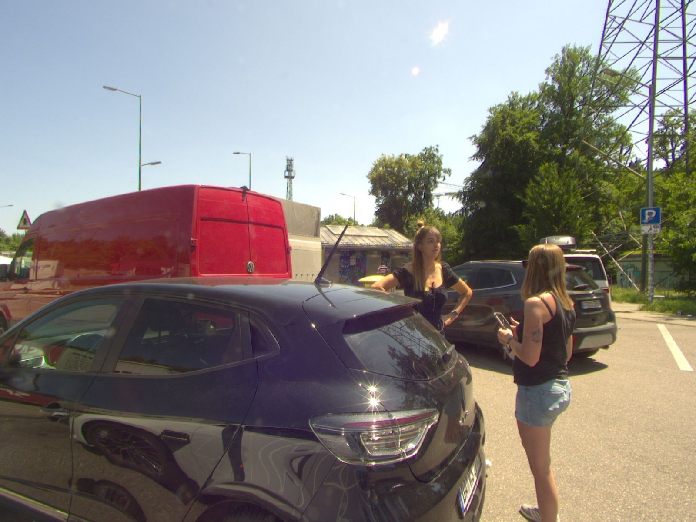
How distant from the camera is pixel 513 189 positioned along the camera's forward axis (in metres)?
50.5

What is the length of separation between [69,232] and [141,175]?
73.9ft

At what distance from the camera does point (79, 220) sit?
6.33 meters

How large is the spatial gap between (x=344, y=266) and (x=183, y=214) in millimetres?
24656

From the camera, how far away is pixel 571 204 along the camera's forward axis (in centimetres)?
3171

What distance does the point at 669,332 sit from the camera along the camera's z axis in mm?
11157

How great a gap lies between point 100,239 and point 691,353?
33.5 feet

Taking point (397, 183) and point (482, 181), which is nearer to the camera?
point (482, 181)

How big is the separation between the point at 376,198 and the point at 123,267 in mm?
64805

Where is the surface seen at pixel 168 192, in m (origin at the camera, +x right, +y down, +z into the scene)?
(-2.22, -0.81, 5.14)

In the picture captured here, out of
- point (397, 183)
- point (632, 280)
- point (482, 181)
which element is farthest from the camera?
point (397, 183)

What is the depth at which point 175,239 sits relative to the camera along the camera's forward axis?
4.95 meters

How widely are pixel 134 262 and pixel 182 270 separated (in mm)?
984

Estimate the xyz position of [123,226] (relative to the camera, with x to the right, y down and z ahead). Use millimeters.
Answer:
(-3025, -442, 5576)

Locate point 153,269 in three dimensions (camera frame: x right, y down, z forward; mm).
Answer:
(-2389, 103, 5095)

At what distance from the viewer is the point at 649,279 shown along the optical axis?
120 ft

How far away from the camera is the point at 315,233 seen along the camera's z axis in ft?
31.1

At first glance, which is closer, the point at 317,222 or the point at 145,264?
the point at 145,264

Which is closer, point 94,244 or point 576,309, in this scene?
point 576,309

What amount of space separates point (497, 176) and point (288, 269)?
51.8 meters

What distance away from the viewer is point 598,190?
1750 inches

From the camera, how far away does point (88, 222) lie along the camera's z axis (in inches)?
241

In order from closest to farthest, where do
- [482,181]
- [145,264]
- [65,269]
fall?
[145,264], [65,269], [482,181]
